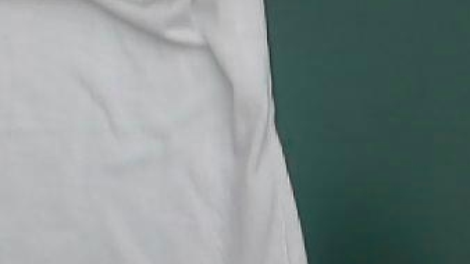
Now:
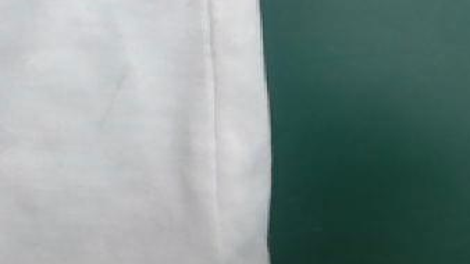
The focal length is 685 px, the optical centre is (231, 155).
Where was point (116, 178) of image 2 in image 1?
out of view
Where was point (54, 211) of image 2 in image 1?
out of view
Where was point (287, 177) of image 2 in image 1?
out of view
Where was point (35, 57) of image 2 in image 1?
out of view
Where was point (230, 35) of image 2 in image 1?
out of view
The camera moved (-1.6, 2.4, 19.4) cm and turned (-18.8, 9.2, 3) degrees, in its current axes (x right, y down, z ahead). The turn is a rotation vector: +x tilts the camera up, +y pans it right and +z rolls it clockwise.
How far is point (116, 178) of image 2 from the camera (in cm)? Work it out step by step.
In image 1: out of view, so can't triangulate
Depth by eye ~ 15.0 cm
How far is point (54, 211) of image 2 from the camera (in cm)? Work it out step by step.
In image 1: out of view, so can't triangulate
Depth by eye ~ 15.0 cm
